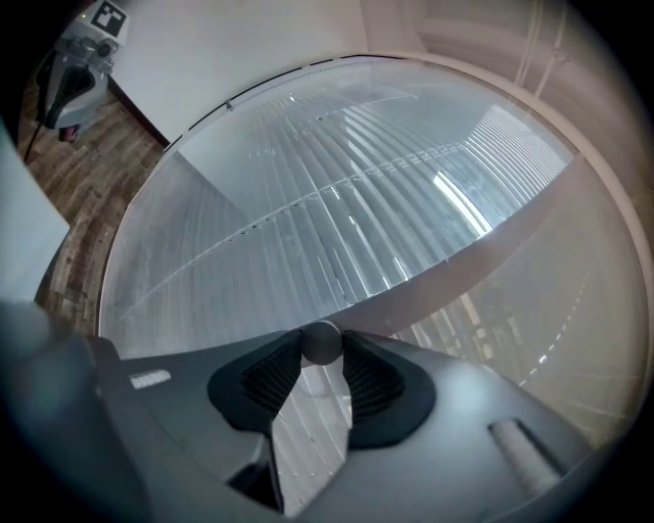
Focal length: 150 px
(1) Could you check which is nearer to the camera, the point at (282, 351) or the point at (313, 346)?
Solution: The point at (282, 351) is closer to the camera.
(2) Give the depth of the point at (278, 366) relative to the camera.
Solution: Roughly 7.5 cm.
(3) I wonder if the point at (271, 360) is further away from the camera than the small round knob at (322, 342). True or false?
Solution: false
